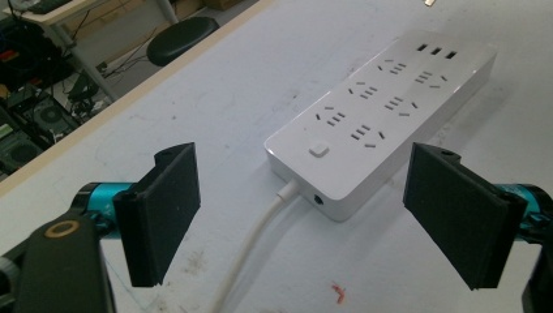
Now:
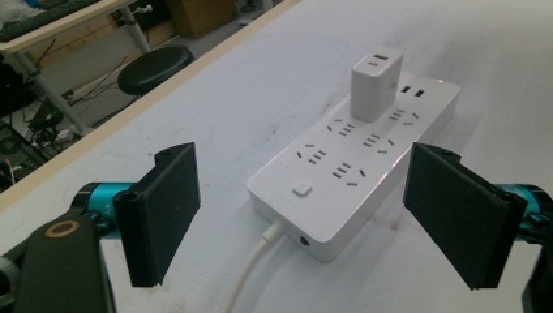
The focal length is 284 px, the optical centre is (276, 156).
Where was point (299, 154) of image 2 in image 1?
[318, 116]
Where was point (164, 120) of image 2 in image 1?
[188, 85]
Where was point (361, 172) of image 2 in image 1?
[381, 135]
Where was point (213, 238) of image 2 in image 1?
[231, 195]
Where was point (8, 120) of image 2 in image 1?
[50, 92]
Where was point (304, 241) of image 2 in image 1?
[318, 200]
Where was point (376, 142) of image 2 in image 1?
[398, 105]
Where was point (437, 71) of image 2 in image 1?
[475, 33]
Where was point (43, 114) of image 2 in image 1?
[80, 86]
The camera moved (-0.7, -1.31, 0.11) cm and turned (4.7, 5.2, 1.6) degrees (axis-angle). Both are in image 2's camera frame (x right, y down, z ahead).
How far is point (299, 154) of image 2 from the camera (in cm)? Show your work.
Same point in image 1: (318, 116)
Lens distortion: small
Corrected for the turn = (318, 116) rotated by (-4.7, -5.2, -1.6) degrees = (291, 139)
Shift in y = 139 - 154 = -15 px
Pixels from centre = 139 - 156 = -17 px
Depth = (focal length * move down - pixels from centre * move ahead) / shift = (284 * (-1.31) - (-17) * 0.11) / (-15) = (-372.04 - (-1.87)) / (-15) = -370.17 / (-15) = 24.7 cm
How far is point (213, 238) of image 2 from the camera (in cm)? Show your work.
Same point in image 1: (231, 195)
Lens distortion: small
Corrected for the turn = (231, 195) rotated by (-4.7, -5.2, -1.6) degrees = (205, 222)
Shift in y = 222 - 238 = -16 px
Pixels from centre = 222 - 156 = 66 px
Depth = (focal length * move down - pixels from centre * move ahead) / shift = (284 * (-1.31) - 66 * 0.11) / (-16) = (-372.04 - 7.26) / (-16) = -379.3 / (-16) = 23.7 cm
